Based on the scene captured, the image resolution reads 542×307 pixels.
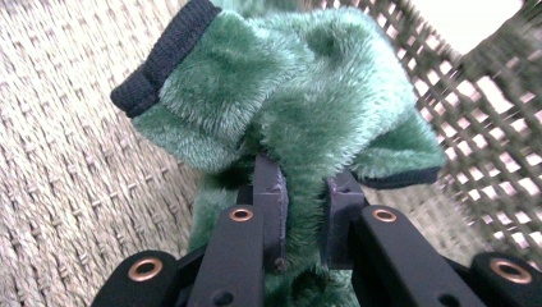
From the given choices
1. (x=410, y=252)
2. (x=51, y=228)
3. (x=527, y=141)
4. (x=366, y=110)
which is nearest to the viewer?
(x=410, y=252)

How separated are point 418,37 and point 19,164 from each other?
0.234 meters

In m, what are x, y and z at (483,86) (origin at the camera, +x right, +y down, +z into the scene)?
(0.096, -0.030, 0.124)

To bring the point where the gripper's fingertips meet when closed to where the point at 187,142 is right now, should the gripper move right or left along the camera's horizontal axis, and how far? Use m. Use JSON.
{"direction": "left", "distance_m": 0.040}

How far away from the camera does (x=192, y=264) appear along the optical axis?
0.065 metres

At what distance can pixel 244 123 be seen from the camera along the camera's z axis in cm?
9.7

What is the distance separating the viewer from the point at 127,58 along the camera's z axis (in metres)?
0.189

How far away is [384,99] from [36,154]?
195 millimetres

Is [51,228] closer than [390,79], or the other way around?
[390,79]

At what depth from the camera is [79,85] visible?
0.180m

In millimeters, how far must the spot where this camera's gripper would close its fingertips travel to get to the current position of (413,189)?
107

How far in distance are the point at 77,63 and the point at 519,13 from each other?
236mm

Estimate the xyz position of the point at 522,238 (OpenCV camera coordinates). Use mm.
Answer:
(138, 47, 151)

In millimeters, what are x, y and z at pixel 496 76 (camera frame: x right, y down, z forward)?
(96, -33, 117)

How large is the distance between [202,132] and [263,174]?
31mm

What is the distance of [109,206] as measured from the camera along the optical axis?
0.160 meters

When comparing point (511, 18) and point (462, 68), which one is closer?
point (511, 18)

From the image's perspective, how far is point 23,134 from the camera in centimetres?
16.8

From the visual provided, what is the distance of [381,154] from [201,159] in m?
0.065

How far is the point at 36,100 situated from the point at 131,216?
9.8 cm

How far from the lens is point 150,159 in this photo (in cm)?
17.1

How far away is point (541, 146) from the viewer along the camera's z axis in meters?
0.117

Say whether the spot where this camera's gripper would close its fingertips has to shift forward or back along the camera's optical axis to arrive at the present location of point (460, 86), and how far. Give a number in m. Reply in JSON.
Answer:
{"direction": "forward", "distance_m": 0.020}

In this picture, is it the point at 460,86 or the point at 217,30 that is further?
the point at 460,86

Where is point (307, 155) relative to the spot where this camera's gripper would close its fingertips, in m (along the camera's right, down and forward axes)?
(0.002, -0.007, -0.026)

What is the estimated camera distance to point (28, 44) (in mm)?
185

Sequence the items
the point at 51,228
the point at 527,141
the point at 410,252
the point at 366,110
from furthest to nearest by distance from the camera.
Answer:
the point at 51,228 → the point at 527,141 → the point at 366,110 → the point at 410,252
